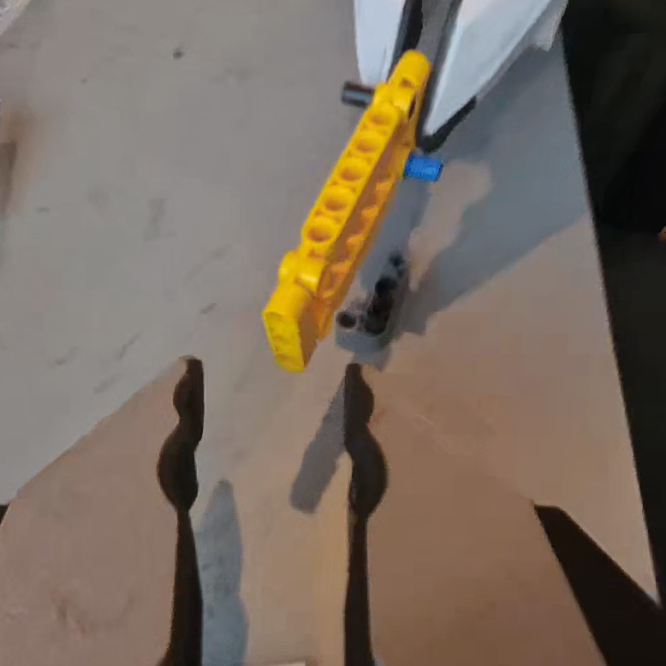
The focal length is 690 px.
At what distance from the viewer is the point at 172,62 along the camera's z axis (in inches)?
10.85

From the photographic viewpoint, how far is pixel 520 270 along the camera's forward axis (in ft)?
0.730

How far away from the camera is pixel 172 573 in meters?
0.078

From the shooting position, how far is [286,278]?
0.135m

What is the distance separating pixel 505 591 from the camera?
0.079m

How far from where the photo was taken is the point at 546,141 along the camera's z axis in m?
0.251

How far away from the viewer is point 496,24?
0.167 metres

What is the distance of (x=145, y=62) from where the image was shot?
276mm
